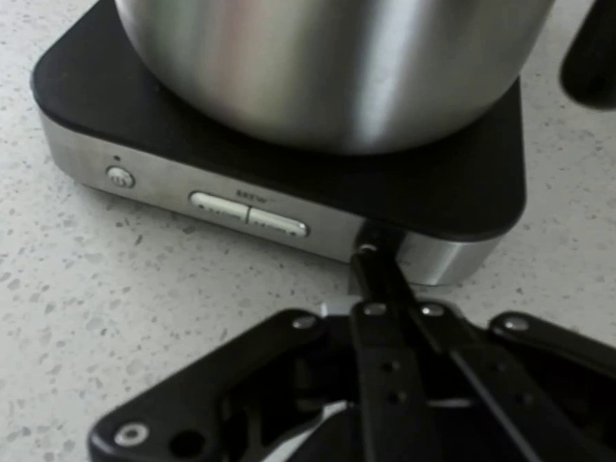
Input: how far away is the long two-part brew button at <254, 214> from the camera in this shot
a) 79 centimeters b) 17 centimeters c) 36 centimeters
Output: b
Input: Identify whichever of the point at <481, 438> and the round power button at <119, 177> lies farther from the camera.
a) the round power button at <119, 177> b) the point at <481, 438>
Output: a
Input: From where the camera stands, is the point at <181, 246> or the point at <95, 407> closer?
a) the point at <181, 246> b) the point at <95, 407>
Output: b
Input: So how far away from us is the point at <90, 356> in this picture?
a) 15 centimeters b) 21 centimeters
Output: a
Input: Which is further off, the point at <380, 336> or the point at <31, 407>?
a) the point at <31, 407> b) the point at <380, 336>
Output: a
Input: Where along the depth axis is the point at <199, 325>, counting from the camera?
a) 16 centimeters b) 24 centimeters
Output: a
